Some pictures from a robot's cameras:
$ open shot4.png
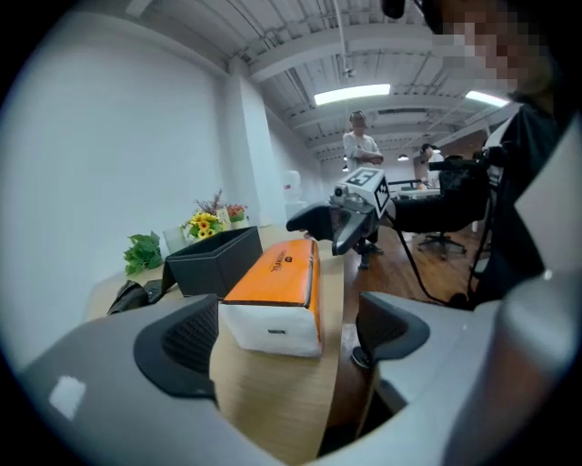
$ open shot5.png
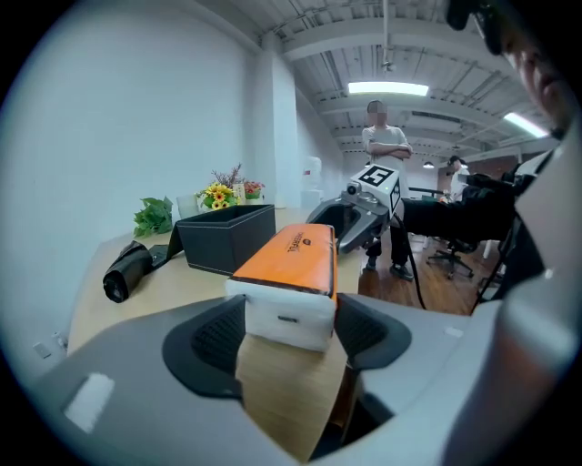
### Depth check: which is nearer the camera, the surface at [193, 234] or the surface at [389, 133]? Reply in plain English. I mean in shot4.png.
Pretty sure it's the surface at [193, 234].

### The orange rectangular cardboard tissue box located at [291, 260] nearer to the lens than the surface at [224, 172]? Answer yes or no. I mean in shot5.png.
Yes

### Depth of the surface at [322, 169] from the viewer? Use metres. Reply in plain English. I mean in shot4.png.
About 5.00 m.

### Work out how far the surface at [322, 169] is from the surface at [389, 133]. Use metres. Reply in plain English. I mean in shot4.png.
roughly 2.69 m

